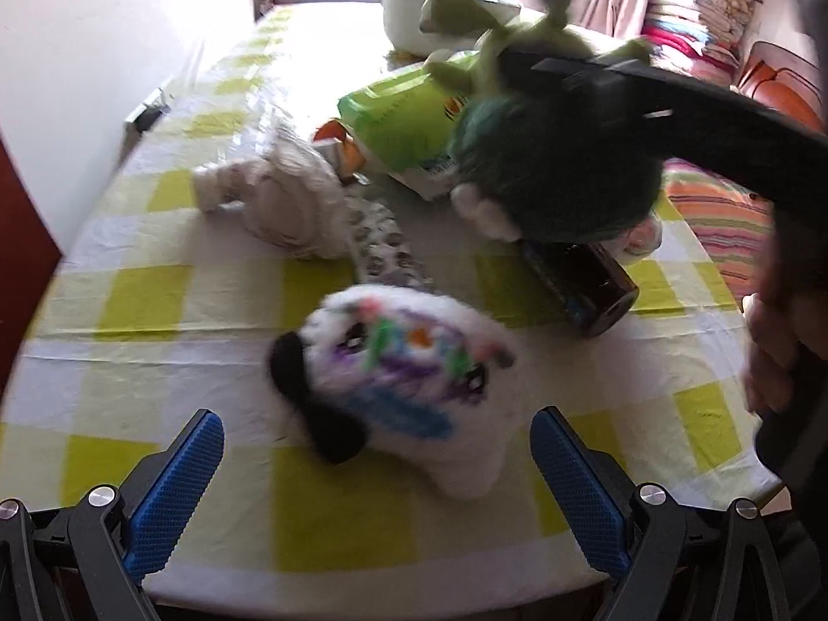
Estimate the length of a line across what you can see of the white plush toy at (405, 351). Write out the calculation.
Actual span ~ 6.4 cm
Endpoints: (378, 450), (423, 291)
Span in the image = sqrt((423 - 378)**2 + (450 - 291)**2) = 165 px
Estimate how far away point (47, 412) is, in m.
0.15
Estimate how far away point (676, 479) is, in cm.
15.0
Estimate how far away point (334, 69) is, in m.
0.43
